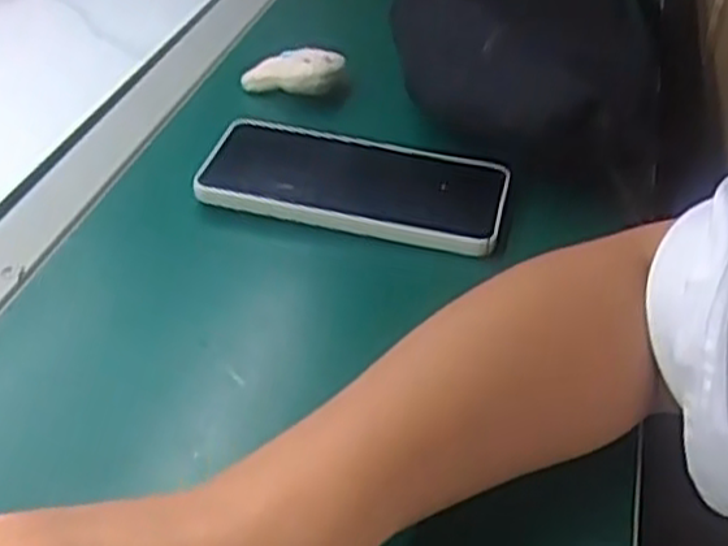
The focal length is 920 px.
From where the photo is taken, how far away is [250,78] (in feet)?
2.022

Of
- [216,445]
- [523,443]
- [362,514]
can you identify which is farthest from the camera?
[216,445]

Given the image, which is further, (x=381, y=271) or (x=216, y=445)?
(x=381, y=271)

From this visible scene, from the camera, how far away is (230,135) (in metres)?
0.541

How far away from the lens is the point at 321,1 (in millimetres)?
654

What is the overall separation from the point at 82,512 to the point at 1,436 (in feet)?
0.518

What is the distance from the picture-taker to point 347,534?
0.852ft

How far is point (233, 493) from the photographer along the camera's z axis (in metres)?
0.257

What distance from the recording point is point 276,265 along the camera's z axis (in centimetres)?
48.1

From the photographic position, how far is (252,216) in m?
0.499

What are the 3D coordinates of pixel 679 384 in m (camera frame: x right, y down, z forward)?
(0.112, 0.040, 0.331)

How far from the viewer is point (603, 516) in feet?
1.151

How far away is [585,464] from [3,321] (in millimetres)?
268

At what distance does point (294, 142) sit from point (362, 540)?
326mm

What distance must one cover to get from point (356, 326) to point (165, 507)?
0.709 feet

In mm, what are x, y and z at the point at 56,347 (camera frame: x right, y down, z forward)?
(-142, 35, 418)

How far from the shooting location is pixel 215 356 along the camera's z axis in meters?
0.424

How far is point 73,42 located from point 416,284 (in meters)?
0.393

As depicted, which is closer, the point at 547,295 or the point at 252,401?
the point at 547,295

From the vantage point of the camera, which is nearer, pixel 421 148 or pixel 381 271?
pixel 381 271

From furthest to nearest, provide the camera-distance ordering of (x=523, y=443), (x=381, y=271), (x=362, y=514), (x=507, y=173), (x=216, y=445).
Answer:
(x=507, y=173), (x=381, y=271), (x=216, y=445), (x=523, y=443), (x=362, y=514)

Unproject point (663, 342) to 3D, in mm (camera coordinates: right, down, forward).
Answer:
(106, 25, 332)

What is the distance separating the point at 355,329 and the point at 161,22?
72.4cm
